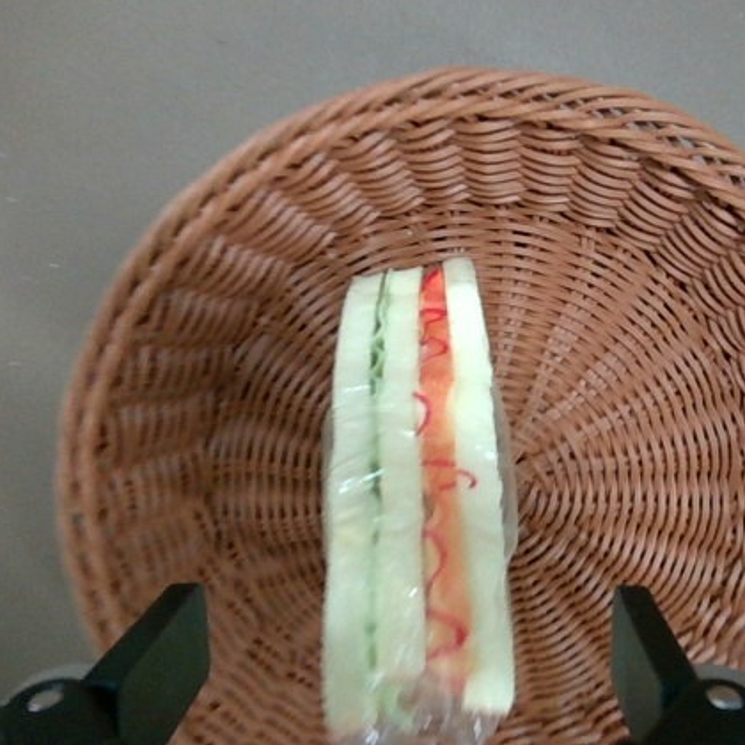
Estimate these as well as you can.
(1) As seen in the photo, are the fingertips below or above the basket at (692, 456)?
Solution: The fingertips appear below the basket at (692, 456) in the photo.
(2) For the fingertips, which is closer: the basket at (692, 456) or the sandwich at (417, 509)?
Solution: The sandwich is closer.
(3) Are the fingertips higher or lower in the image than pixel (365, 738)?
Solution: The fingertips are higher in the image.
